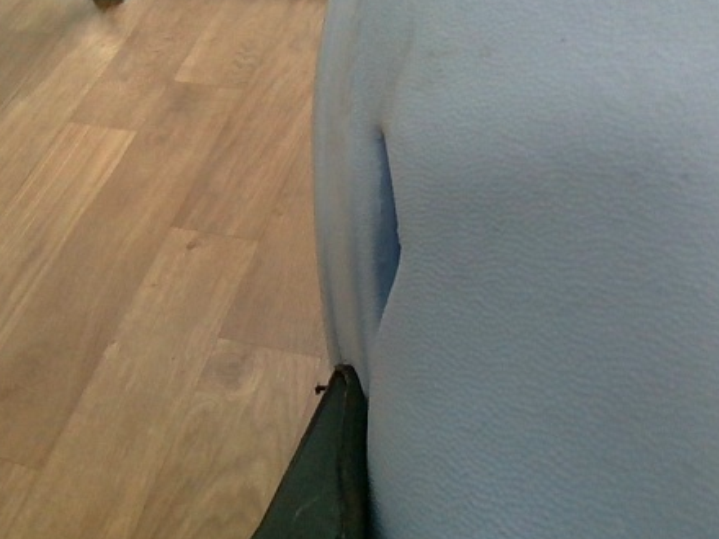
depth to the pale blue slide slipper located at (593,258): 7 cm
depth to the surface at (695,185): 7 cm
depth to the surface at (169,528): 56 cm
depth to the surface at (265,288): 70 cm
depth to the surface at (67,397): 65 cm
depth to the surface at (613,75): 7 cm
camera range to the surface at (102,0): 109 cm
